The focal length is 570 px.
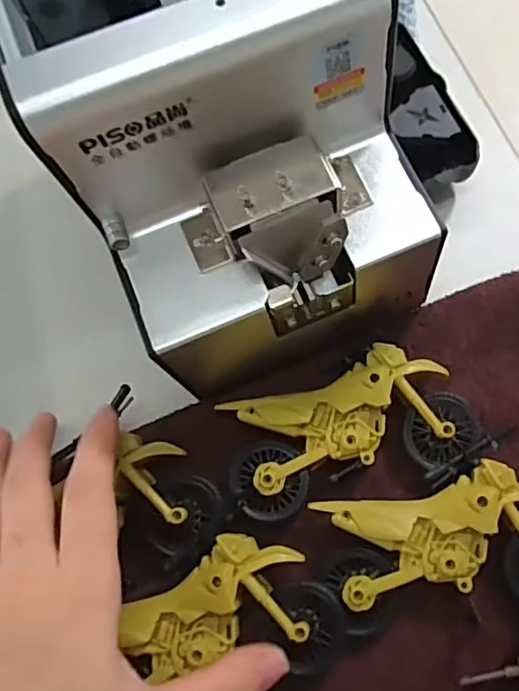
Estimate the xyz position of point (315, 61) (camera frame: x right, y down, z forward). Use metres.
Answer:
(0.020, -0.096, 0.194)

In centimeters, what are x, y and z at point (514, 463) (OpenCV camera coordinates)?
(12.3, 5.7, 25.7)

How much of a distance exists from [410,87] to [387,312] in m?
0.13

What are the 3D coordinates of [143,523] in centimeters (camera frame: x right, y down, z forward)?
(-5.2, 8.2, 26.7)

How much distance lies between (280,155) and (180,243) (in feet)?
0.17

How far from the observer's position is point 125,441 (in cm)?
26.9

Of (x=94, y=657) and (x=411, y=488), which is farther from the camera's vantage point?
(x=411, y=488)

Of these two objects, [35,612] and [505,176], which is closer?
[35,612]

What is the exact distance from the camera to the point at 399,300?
0.873ft

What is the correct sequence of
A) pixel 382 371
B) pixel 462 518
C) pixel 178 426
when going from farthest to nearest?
1. pixel 178 426
2. pixel 382 371
3. pixel 462 518

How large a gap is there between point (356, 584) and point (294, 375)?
0.10 m

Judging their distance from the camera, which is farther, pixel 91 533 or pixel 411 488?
pixel 411 488

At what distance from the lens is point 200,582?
0.24 m

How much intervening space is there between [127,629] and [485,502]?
160mm

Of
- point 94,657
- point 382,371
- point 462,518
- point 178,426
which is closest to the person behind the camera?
point 94,657

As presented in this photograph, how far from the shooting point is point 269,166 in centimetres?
21.7

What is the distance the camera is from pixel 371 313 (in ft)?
0.87

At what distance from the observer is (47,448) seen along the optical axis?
10.41 inches

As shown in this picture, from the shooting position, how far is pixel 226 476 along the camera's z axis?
10.51 inches

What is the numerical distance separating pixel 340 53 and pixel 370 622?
22.6 centimetres

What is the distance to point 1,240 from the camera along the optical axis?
347mm

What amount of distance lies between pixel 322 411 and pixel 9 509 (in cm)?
13.4

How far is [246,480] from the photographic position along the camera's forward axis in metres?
0.26
